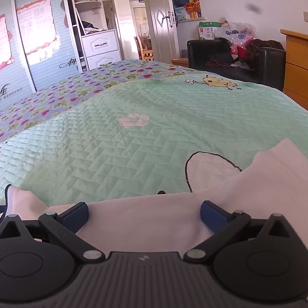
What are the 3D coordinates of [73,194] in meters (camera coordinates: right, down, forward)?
(-0.084, 0.042, 0.165)

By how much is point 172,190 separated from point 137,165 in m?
0.054

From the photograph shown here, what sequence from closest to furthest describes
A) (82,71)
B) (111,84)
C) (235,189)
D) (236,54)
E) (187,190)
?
1. (235,189)
2. (187,190)
3. (111,84)
4. (236,54)
5. (82,71)

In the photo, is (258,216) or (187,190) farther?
(187,190)

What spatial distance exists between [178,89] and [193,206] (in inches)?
11.71

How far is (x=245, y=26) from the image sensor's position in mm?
1095

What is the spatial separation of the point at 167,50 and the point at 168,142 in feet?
7.672

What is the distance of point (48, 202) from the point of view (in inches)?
6.21

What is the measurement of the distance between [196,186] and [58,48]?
2.003 metres

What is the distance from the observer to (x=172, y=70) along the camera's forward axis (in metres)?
0.555

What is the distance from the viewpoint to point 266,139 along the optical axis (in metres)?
0.194

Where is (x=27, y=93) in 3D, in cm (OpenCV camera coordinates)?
(-134.2, -67.1, 144.9)

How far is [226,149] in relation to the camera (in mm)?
188

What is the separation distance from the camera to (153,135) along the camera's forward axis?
0.233 meters

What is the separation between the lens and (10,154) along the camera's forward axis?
262 millimetres

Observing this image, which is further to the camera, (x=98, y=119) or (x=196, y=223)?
(x=98, y=119)

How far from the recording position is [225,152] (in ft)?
0.605

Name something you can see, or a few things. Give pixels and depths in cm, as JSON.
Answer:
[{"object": "green quilted bedspread", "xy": [123, 142], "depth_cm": 23.0}, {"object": "white shirt", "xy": [147, 227], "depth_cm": 12.4}]
